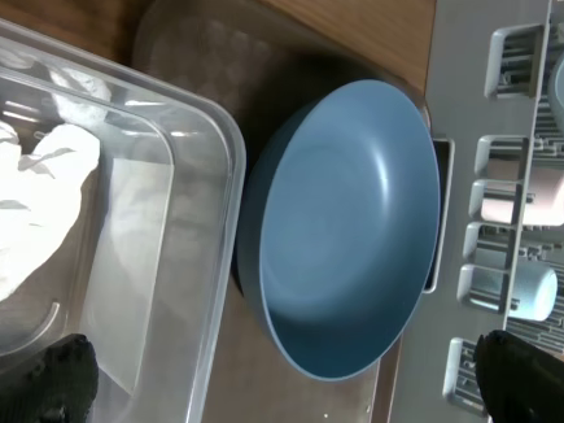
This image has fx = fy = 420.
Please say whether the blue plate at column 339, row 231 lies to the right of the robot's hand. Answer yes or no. Yes.
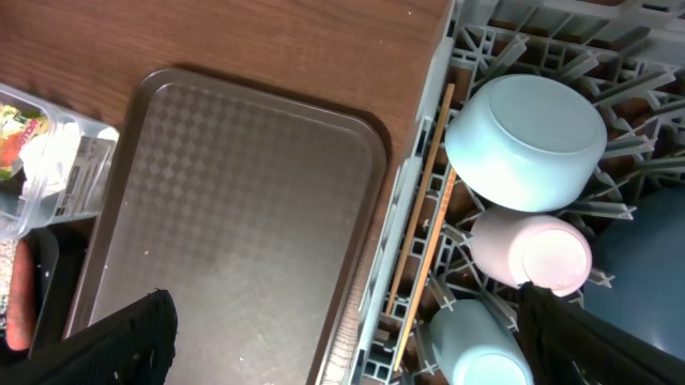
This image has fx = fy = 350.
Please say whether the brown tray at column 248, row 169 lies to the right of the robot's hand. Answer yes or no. No.
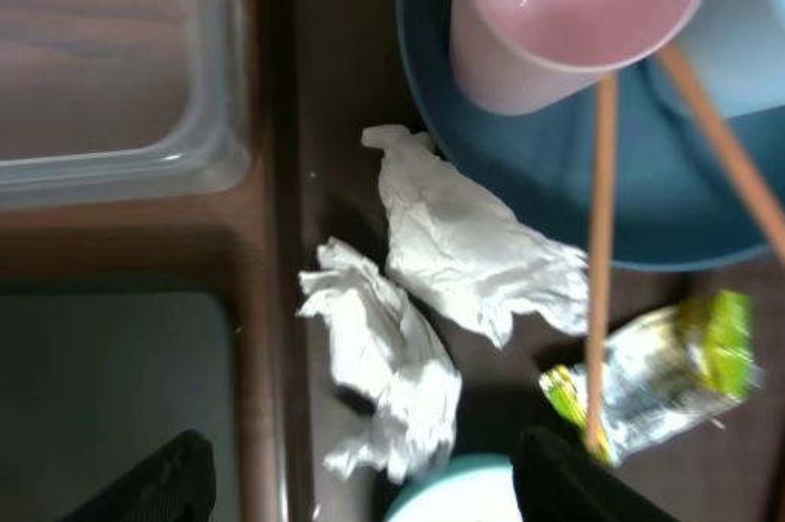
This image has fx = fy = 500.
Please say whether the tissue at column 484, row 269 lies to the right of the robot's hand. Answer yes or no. Yes.
